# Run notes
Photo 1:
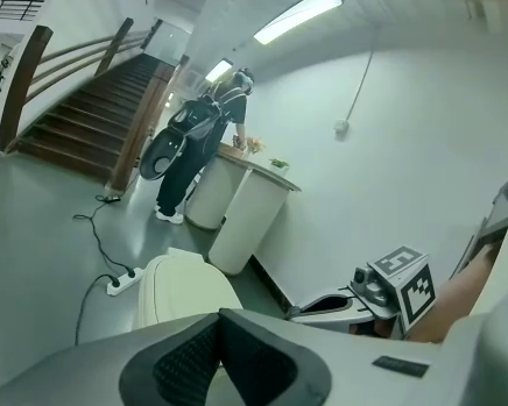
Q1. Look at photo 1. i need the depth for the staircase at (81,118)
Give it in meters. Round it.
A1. Maybe 1.6 meters.

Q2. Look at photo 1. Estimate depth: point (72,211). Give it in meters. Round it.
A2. Its depth is about 0.8 meters.

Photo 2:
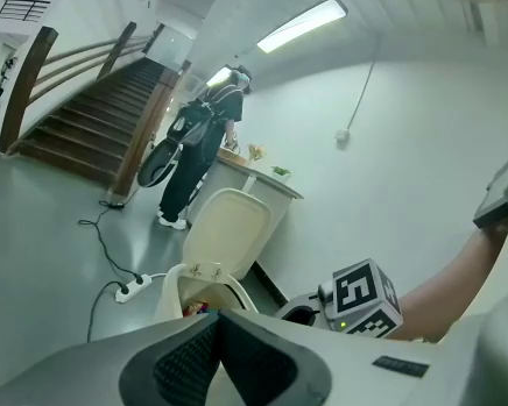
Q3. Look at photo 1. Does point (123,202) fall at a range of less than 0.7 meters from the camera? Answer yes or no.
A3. no

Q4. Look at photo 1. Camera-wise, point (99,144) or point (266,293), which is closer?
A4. Point (266,293) is closer to the camera.

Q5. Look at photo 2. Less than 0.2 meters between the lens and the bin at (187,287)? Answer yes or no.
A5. no

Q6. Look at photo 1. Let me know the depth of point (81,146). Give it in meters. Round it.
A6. Maybe 1.4 meters.

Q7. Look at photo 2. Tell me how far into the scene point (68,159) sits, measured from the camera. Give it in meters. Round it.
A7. It's about 1.2 meters away.

